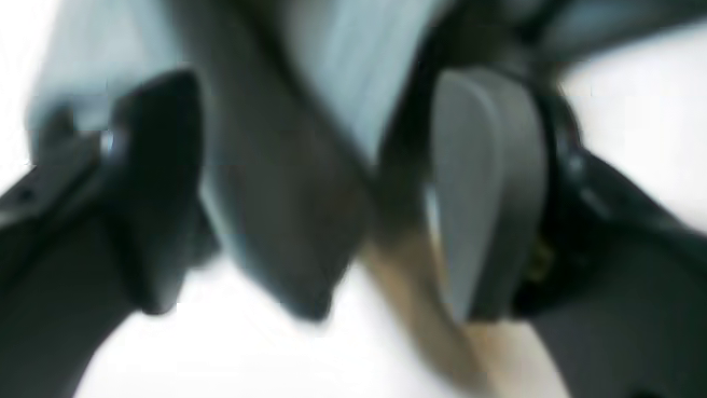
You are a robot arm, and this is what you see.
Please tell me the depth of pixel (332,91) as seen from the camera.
17.6 centimetres
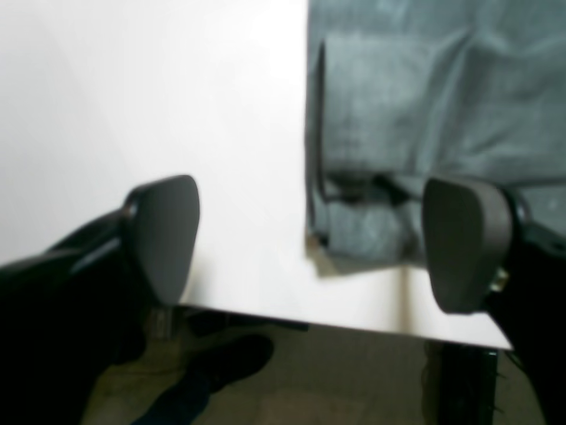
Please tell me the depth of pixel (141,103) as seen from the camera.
16.7 centimetres
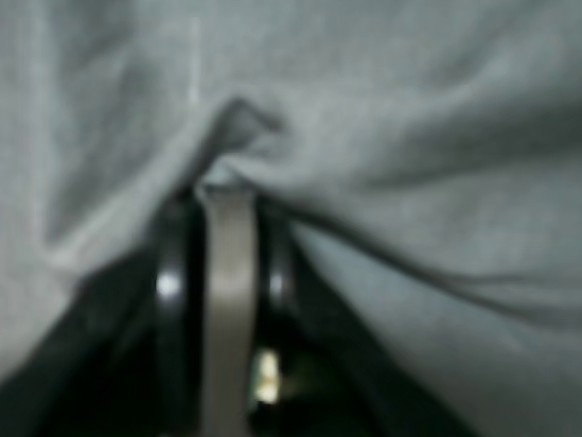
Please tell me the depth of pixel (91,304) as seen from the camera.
8.6 centimetres
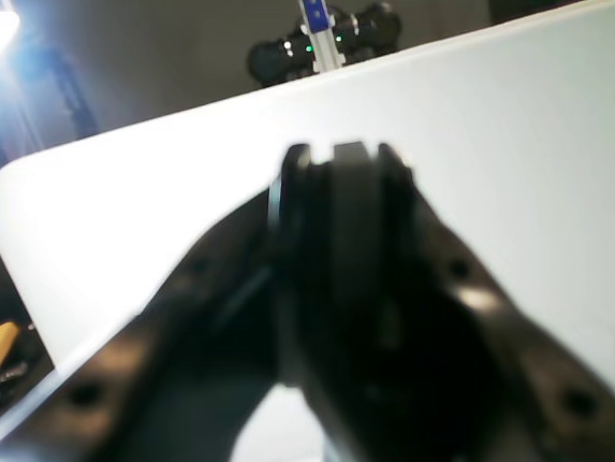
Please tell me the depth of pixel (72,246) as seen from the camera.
63.3 centimetres
